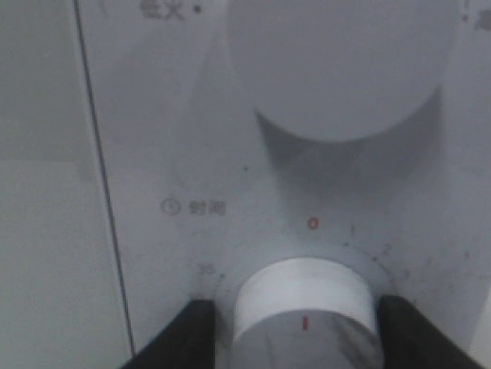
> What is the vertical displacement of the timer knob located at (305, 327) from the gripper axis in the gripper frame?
up by 1.0 cm
